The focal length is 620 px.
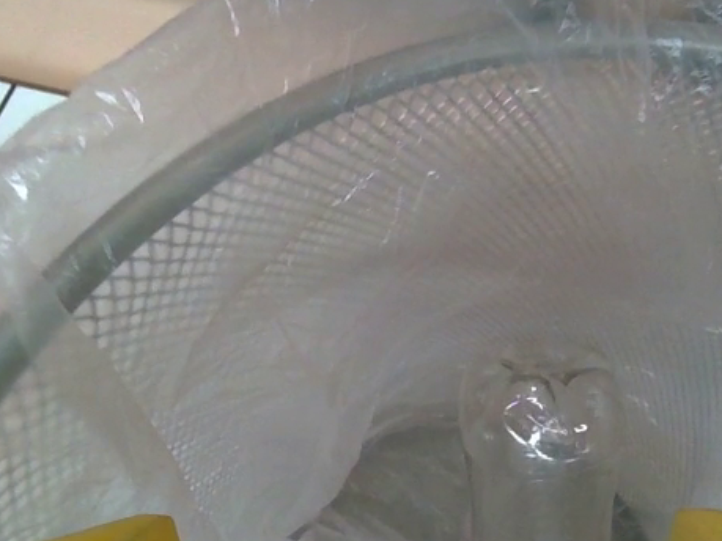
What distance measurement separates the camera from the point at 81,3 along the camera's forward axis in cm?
39.5

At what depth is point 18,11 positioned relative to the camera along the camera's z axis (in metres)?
0.413

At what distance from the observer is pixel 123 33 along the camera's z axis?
0.407 m

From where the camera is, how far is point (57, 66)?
1.477 feet

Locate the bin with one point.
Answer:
(301, 106)
